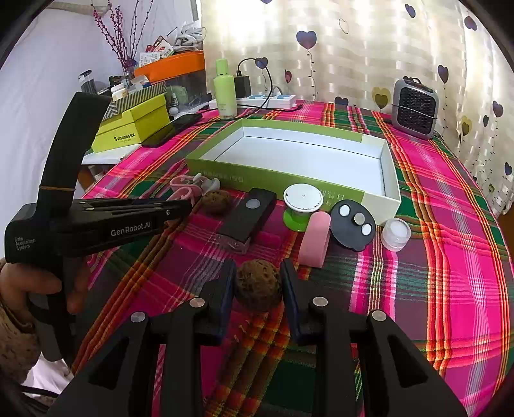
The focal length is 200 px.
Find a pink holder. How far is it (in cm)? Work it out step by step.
Location: (315, 239)
Edge pixels: (303, 236), (328, 242)
Size in pixels = sqrt((328 - 303)^2 + (242 - 236)^2) = 26 px
True size: about 1.9 cm
Depth = focal length * true size / size in pixels = 200 * 1.9 / 26 = 14.6 cm
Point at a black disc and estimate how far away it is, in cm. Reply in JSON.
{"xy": [353, 229], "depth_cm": 15.5}
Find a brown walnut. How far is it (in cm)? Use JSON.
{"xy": [259, 285], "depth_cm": 9.6}
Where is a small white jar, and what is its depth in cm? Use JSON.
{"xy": [397, 234], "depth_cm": 13.9}
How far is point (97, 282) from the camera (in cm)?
15.1
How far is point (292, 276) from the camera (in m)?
0.097
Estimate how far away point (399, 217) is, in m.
0.170
